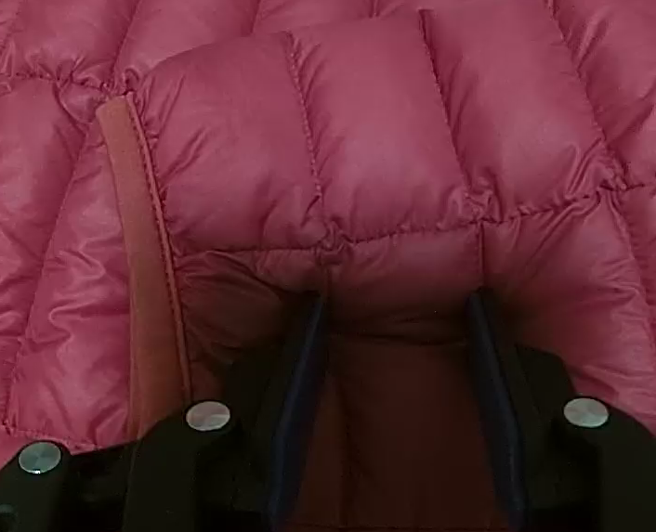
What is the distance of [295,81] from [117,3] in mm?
59

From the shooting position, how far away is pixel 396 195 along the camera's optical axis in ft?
0.352

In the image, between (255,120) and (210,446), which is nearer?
(210,446)

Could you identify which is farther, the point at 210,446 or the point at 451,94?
the point at 451,94

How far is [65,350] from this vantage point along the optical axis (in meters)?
0.115

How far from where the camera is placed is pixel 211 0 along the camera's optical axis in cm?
13.6

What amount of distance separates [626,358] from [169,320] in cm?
8.7

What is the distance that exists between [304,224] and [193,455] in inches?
2.03

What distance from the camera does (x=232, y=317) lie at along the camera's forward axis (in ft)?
0.371

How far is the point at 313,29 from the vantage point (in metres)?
0.124

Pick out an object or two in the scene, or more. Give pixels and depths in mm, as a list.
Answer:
- red quilted puffer jacket [498, 118]: 105 mm

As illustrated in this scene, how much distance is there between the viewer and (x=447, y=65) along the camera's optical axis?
4.42 inches

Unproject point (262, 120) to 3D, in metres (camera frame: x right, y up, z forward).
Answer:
(-0.014, 0.030, 0.115)

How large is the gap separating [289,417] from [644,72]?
0.098 meters

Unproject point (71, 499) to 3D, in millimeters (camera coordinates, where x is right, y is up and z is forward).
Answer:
(-37, -35, 71)

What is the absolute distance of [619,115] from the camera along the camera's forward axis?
102 millimetres

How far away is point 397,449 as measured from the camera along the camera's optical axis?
0.109 meters

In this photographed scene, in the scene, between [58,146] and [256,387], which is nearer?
[256,387]
